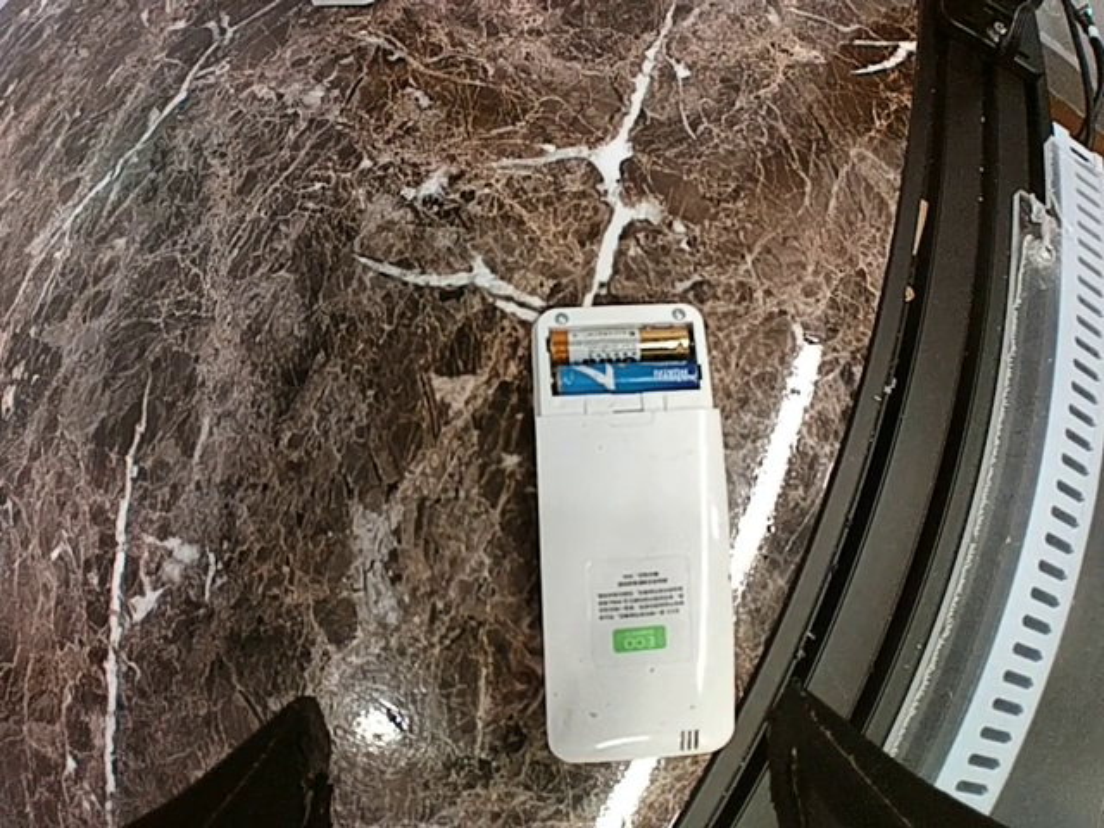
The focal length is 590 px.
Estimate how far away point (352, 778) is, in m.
0.166
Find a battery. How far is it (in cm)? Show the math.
Position in the image: (614, 378)
Edges: (555, 380), (698, 375)
Apparent size = √((698 - 555)² + (380 - 375)²) = 143 px
True size ≈ 4.3 cm
Depth = focal length · true size / apparent size = 590 · 4.3 / 143 = 17.7 cm
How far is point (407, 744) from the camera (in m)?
0.168
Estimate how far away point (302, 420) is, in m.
0.191
